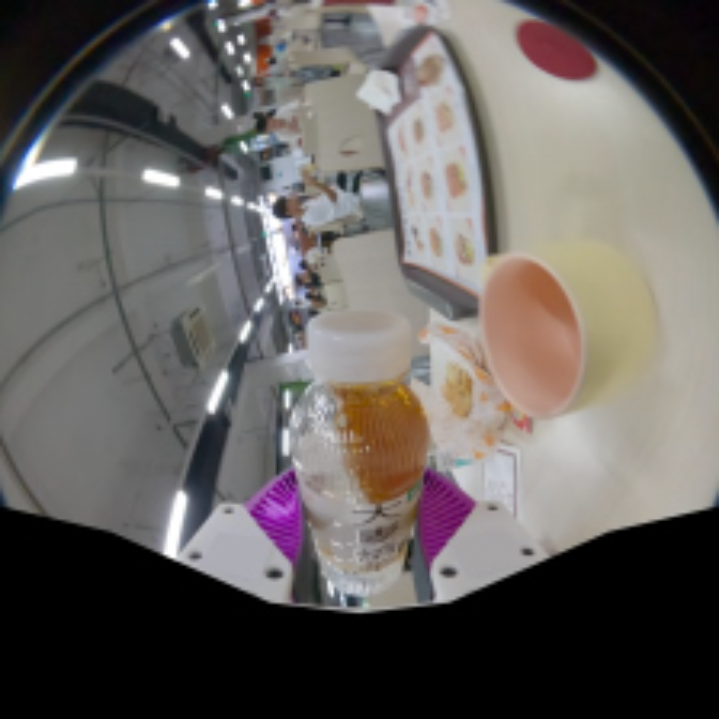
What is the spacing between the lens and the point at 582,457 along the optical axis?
0.167m

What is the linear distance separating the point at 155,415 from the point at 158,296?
6.529ft

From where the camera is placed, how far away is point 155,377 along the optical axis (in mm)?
3510

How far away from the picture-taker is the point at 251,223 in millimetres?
6931

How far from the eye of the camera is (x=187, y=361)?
3884 mm

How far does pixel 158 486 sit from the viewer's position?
287.1cm

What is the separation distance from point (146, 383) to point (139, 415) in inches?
20.59

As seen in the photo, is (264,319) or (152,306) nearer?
(152,306)

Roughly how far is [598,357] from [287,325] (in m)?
8.417

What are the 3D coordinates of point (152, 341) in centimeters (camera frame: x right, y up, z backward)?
(-328.7, 26.5, -353.5)

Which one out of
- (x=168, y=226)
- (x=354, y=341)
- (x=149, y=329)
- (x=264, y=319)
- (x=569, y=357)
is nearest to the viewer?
(x=354, y=341)

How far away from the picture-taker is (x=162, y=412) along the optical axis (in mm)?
3497

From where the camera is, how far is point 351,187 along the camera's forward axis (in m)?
2.057

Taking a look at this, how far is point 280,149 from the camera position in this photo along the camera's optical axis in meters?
5.785

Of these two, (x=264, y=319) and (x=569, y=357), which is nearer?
(x=569, y=357)

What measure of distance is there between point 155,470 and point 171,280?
130.36 inches

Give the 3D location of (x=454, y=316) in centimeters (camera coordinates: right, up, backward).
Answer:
(11.3, 5.1, -32.2)

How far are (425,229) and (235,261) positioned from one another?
767.5cm

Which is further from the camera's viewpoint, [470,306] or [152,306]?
[152,306]

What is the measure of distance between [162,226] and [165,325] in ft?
6.186

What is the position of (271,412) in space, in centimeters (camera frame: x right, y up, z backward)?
(-259.7, -157.6, -784.4)

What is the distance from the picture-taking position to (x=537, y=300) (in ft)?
0.478

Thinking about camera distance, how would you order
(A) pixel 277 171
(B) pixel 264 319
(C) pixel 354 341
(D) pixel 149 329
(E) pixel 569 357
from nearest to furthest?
1. (C) pixel 354 341
2. (E) pixel 569 357
3. (D) pixel 149 329
4. (A) pixel 277 171
5. (B) pixel 264 319
